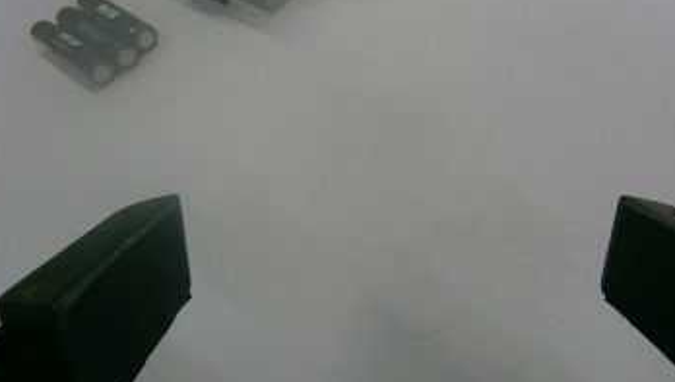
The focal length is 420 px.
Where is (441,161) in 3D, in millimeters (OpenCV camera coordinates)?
(46, -13, 186)

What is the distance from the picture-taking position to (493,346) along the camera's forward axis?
0.485 feet

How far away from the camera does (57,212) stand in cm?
18.2

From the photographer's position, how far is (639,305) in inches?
3.19

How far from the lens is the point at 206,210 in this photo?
179 mm

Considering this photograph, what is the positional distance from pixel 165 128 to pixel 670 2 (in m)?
0.280

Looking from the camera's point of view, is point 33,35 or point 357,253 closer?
point 357,253

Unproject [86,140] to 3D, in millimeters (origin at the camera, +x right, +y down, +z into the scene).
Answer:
(-117, -24, 200)

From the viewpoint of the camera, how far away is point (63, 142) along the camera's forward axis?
200mm

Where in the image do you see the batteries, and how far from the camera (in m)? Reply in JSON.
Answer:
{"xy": [94, 37], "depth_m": 0.212}

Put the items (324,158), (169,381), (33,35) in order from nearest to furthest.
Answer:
(169,381), (324,158), (33,35)

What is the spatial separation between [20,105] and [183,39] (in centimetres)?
8.5

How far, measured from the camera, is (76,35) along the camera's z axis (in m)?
0.215

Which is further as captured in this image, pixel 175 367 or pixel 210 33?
pixel 210 33

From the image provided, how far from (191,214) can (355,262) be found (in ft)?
0.237

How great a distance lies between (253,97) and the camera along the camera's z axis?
0.683 ft

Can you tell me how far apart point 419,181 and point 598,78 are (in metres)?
0.111

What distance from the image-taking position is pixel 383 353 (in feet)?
0.487
